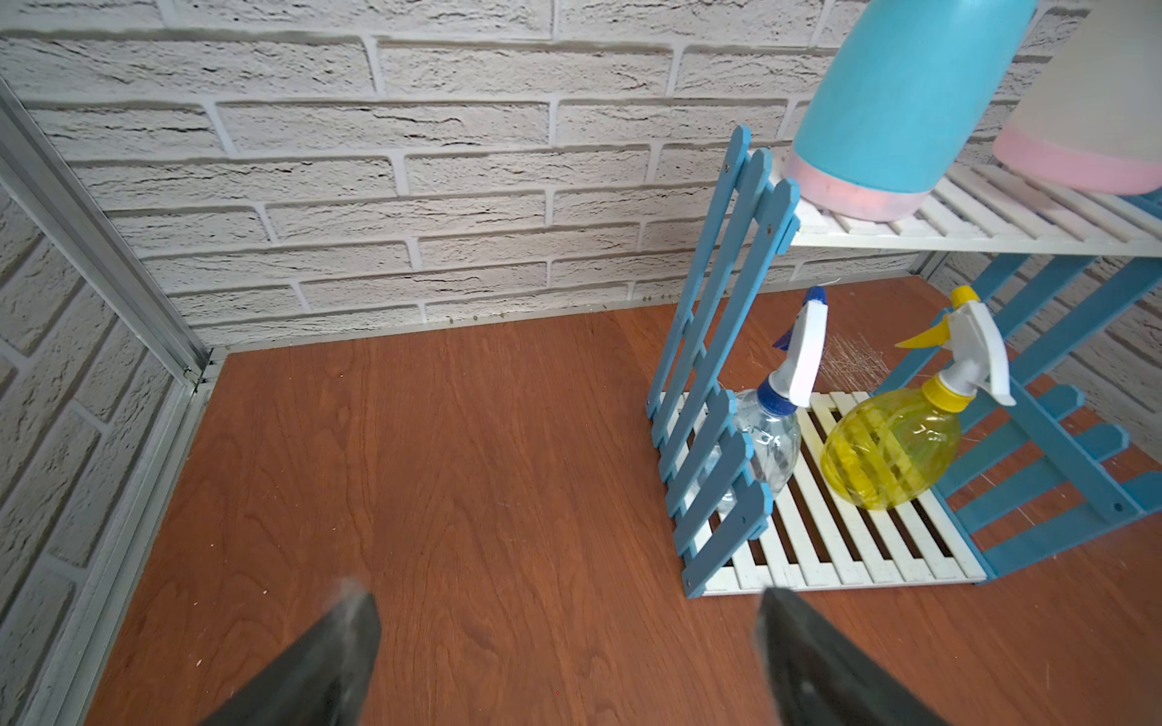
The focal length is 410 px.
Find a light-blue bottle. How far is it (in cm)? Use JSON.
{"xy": [914, 77], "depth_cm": 19.8}
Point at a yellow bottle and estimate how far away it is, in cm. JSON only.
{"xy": [893, 444], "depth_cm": 37.6}
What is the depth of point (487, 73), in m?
0.410
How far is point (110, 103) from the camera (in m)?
0.358
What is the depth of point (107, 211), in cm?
41.1
